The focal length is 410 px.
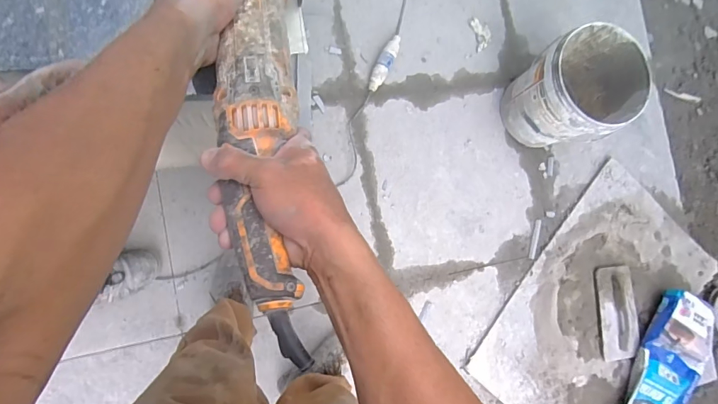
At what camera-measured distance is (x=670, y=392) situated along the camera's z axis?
1.37m

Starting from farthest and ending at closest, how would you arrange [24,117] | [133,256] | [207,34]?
[133,256] > [207,34] > [24,117]

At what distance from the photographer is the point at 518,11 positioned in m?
1.39

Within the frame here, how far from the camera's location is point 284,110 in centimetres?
31.8

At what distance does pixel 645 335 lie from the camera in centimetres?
136.9

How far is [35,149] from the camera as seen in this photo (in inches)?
7.26

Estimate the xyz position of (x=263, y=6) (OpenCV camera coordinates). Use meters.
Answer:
(-0.078, -0.160, 0.337)

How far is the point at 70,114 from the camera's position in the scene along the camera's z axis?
20.5cm

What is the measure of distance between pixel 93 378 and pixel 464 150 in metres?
1.21

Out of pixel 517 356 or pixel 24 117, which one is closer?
pixel 24 117

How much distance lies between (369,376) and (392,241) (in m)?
0.98

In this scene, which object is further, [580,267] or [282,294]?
[580,267]

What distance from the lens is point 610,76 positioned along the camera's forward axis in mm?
1199

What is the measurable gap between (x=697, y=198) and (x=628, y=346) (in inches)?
24.85

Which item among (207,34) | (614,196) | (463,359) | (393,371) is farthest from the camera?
(614,196)

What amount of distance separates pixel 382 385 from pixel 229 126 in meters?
0.21

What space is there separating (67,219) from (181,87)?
0.13 metres

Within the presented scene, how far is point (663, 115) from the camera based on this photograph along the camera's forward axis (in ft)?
4.81

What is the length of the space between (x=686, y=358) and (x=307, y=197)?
1655 millimetres

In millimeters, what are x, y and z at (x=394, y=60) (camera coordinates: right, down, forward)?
(111, -437, 1269)

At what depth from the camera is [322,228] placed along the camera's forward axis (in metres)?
0.28

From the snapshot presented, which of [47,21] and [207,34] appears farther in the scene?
[47,21]

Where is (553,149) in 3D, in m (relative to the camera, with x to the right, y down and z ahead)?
(0.652, -0.174, 1.376)
